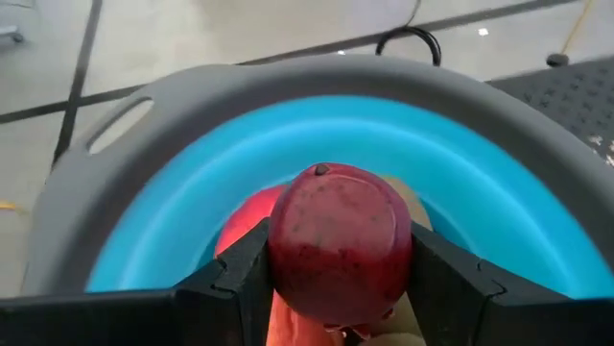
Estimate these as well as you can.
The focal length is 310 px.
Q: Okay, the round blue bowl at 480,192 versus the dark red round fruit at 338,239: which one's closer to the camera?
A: The dark red round fruit
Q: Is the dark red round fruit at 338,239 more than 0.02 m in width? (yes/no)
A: Yes
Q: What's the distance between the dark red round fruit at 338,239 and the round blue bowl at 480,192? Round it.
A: 3 in
